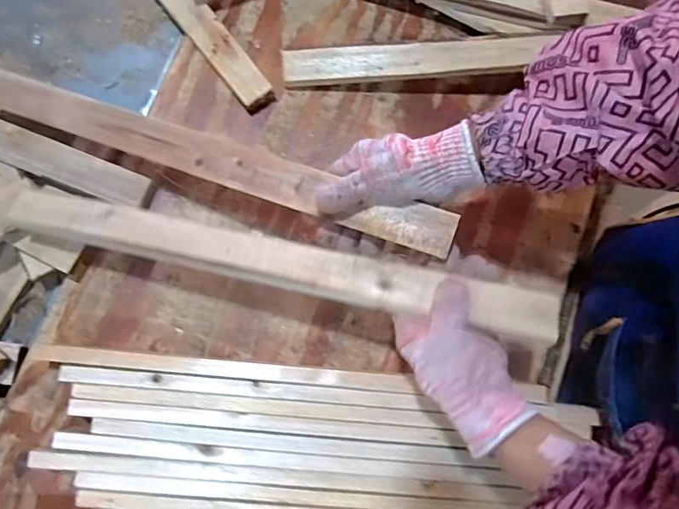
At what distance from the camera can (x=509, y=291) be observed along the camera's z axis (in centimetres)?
41.7

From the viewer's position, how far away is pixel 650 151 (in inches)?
14.18

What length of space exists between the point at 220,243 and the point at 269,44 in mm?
270

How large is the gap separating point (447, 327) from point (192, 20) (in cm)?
44.6

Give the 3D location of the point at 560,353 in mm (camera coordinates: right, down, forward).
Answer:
(246, 110, 562)

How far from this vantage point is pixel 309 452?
468mm

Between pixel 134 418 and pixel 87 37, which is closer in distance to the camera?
pixel 134 418

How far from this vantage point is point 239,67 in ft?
1.801

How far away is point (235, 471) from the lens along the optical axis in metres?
0.462

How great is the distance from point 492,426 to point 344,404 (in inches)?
6.10

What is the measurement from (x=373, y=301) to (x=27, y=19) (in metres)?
0.537

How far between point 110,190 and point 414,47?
35.8cm

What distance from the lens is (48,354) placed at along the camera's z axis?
0.471 metres

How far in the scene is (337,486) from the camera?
1.527ft

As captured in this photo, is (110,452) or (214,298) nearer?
(110,452)

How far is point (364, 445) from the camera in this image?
47.2cm

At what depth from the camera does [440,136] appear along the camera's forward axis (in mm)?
410

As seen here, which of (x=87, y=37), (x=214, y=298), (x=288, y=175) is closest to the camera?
(x=288, y=175)

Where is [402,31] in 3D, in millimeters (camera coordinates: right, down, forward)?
(73, -261, 585)

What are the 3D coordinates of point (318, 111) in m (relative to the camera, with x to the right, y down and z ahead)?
(-0.024, -0.163, 0.567)

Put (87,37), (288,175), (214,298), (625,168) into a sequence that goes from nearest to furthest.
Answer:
(625,168), (288,175), (214,298), (87,37)

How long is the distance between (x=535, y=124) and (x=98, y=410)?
45.1cm

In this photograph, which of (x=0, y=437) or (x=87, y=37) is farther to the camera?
(x=87, y=37)
